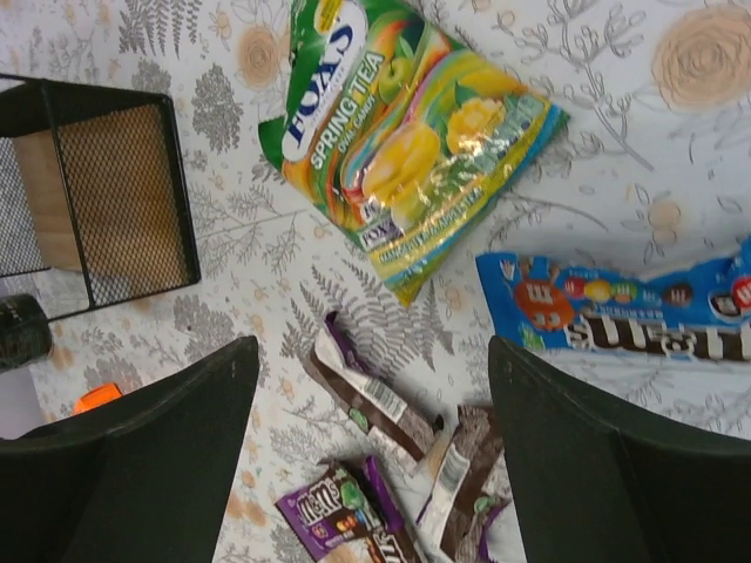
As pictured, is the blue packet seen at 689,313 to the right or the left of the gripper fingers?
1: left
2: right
2: right
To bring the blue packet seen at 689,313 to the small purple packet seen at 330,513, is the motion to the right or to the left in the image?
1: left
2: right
1: left
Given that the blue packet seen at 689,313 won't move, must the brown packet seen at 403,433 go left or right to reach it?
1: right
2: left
1: right
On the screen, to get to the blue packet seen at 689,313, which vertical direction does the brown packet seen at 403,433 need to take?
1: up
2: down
1: up
